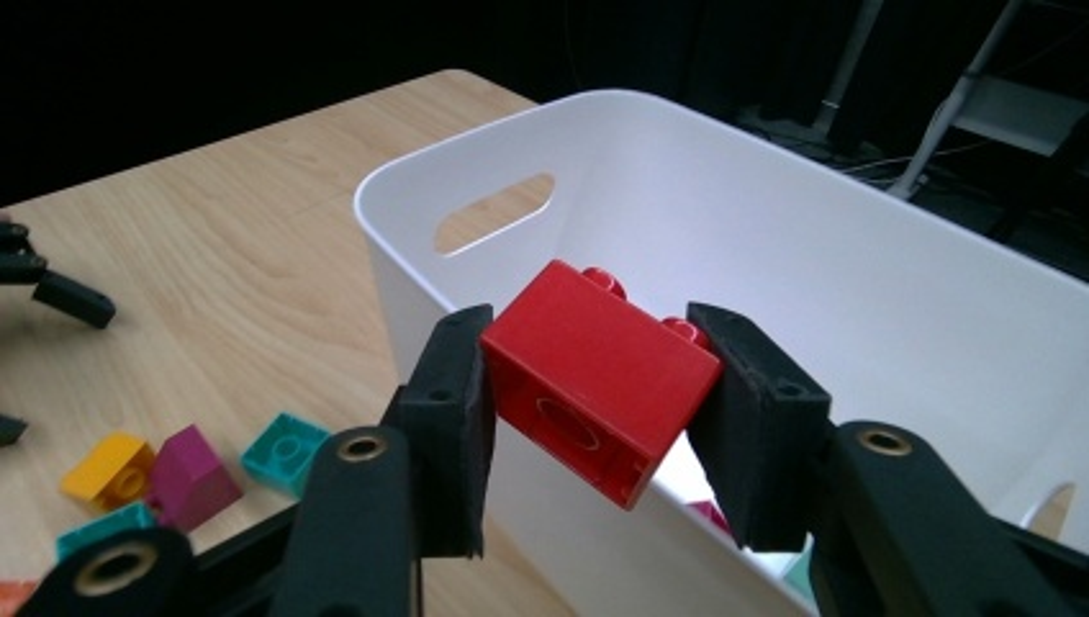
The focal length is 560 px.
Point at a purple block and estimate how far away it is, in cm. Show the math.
Position in the image: (193, 489)
Opposite edges: (162, 449), (207, 517)
Span in pixels = sqrt((207 - 162)**2 + (517 - 449)**2) = 82 px
True span ~ 3.9 cm
Distance = focal length * true span / span in pixels = 560 * 3.9 / 82 = 26.6 cm
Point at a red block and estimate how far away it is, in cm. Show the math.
Position in the image: (602, 374)
Opposite edges: (502, 314), (680, 431)
Span in pixels = sqrt((680 - 502)**2 + (431 - 314)**2) = 213 px
True span ~ 3.3 cm
Distance = focal length * true span / span in pixels = 560 * 3.3 / 213 = 8.7 cm
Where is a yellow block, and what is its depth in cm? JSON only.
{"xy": [106, 482], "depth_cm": 24.9}
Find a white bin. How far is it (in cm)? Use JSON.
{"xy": [931, 325], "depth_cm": 24.4}
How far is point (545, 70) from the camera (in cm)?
160.9
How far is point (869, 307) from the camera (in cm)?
26.1
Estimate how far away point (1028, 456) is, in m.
0.223
